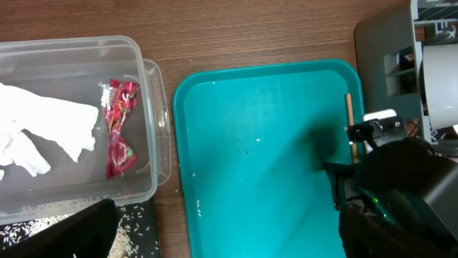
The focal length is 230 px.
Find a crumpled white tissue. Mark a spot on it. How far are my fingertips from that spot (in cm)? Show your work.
Where the fingertips would meet: pixel (227, 212), depth ≈ 9.5 cm
Crumpled white tissue: pixel (43, 132), depth ≈ 30.7 cm
Forward = object depth - fingertip depth = 30.7 - 9.5 = 21.2 cm
Right of the fingertips ≈ -24.8 cm
Down from the fingertips ≈ -2.9 cm
Straight-line distance = √(forward² + right² + down²) = √(21.2² + (-24.8)² + (-2.9)²) = 32.8 cm
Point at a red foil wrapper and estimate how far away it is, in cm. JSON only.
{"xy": [120, 153], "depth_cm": 32.3}
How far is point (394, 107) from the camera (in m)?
0.333
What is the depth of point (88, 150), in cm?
33.1
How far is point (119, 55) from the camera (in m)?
0.298
